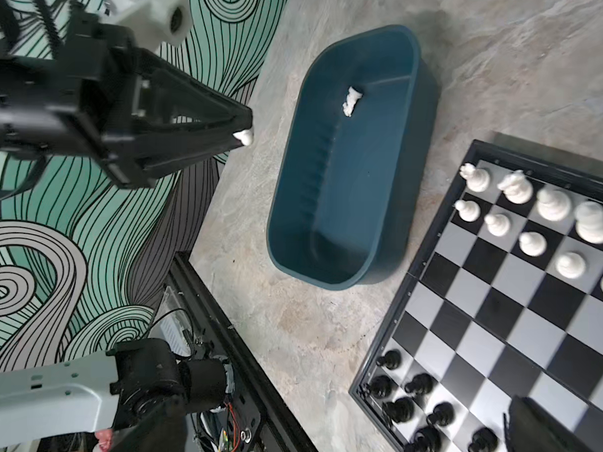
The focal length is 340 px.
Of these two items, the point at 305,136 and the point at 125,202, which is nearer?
the point at 305,136

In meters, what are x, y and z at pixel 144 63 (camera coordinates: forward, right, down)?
(0.238, -0.101, -0.101)

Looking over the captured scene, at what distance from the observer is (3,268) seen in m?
0.607

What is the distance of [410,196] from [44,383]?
39.6 centimetres

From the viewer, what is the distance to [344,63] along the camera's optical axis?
0.392 metres

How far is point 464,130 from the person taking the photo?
0.306m

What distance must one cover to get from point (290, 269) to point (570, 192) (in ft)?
0.849

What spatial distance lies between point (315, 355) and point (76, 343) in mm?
552

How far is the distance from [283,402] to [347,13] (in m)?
0.501

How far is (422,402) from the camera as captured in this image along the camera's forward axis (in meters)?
0.266

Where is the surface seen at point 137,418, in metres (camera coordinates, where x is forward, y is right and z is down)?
(0.401, -0.175, 0.198)

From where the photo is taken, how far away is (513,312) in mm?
226

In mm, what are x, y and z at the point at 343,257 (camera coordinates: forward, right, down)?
(388, 52, 34)

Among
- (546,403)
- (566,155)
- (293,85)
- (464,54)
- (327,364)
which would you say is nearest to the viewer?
(546,403)

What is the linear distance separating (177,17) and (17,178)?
446mm

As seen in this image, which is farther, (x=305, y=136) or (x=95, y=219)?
(x=95, y=219)

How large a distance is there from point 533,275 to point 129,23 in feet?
1.095

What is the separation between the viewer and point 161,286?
757 mm

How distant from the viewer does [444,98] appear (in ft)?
1.079

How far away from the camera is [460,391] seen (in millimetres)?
245

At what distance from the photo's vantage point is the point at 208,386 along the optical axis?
1.525 ft

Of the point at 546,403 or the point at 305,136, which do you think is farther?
the point at 305,136

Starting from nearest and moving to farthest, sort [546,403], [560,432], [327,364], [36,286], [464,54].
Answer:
1. [560,432]
2. [546,403]
3. [464,54]
4. [327,364]
5. [36,286]
